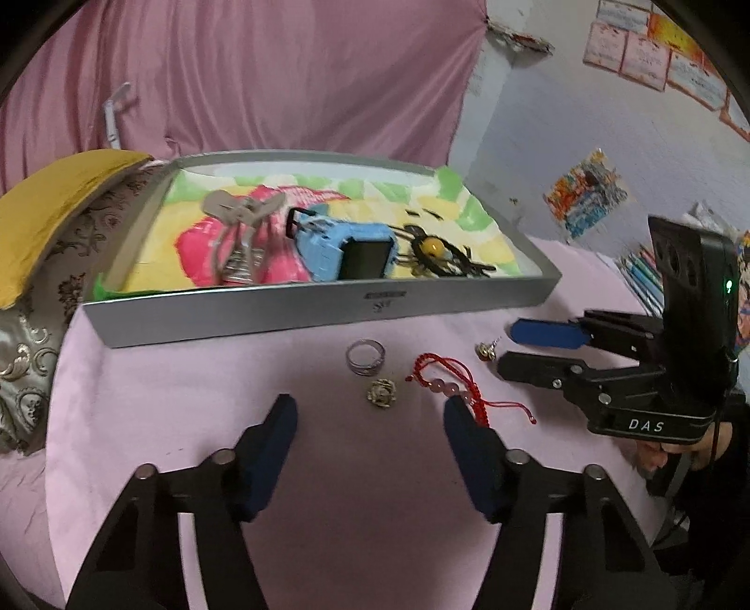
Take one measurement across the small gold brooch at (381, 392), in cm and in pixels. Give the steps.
True span ≈ 1.5 cm
Edge pixels: (381, 378), (381, 408)
Apparent span = 408 - 378 = 30 px
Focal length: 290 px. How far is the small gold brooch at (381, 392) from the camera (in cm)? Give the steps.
Distance from the camera = focal length × true span / apparent span = 290 × 1.5 / 30 = 14.5 cm
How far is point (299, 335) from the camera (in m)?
0.155
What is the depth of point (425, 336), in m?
0.177
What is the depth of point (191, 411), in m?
0.111
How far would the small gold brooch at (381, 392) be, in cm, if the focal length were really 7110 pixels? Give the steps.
Distance from the camera = focal length × true span / apparent span = 7110 × 1.5 / 30 = 355.5 cm
